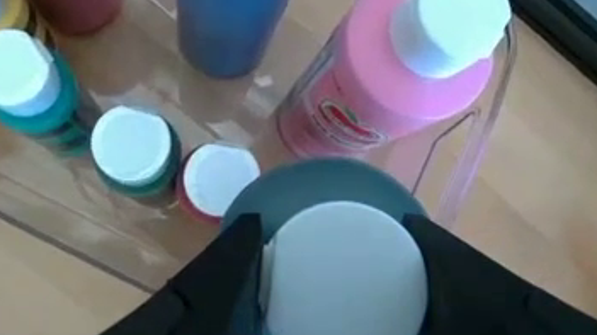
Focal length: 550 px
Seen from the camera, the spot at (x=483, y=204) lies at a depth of 32.6 centimeters.
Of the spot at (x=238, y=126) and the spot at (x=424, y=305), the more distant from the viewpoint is the spot at (x=238, y=126).
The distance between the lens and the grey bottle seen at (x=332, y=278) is 9.1 centimeters.
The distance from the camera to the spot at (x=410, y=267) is 9.1 centimeters.
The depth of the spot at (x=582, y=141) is 34.4 centimeters.
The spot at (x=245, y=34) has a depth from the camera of 22.8 centimeters.
